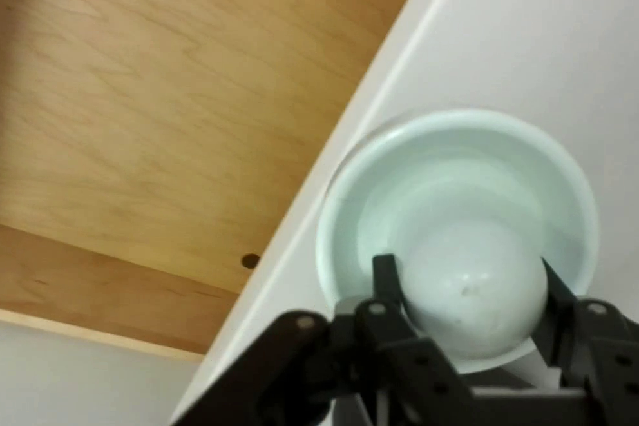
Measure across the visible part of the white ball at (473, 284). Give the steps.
Real span ≈ 4.2 cm
Edges: (423, 236), (528, 336)
Span in pixels = √((528 - 423)² + (336 - 236)²) = 145 px
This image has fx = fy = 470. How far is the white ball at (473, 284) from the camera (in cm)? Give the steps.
Depth = focal length · real span / span in pixels = 470 · 4.2 / 145 = 13.6 cm
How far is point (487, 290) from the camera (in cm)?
13.0
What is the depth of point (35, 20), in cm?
32.9
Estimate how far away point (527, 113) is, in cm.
25.5
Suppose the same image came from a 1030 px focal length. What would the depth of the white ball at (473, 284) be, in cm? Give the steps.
Depth = focal length · real span / span in pixels = 1030 · 4.2 / 145 = 29.8 cm
